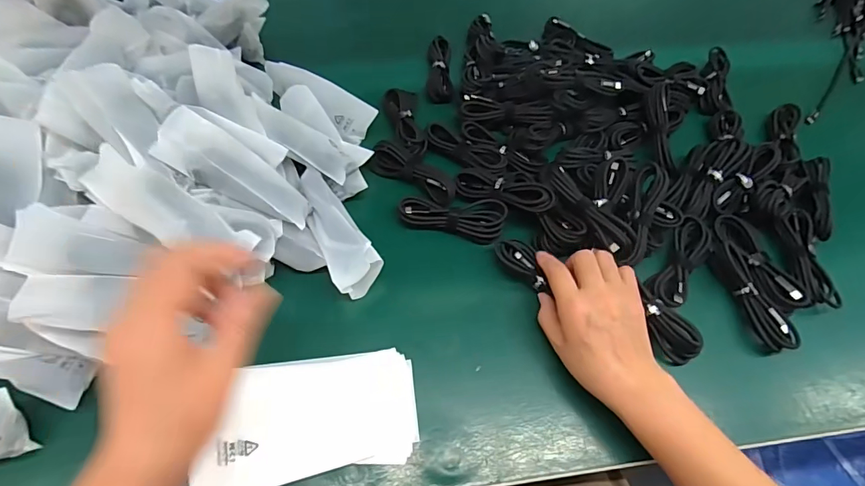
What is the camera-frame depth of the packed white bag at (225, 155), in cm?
40.4
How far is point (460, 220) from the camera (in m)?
0.44
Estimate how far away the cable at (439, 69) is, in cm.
56.3
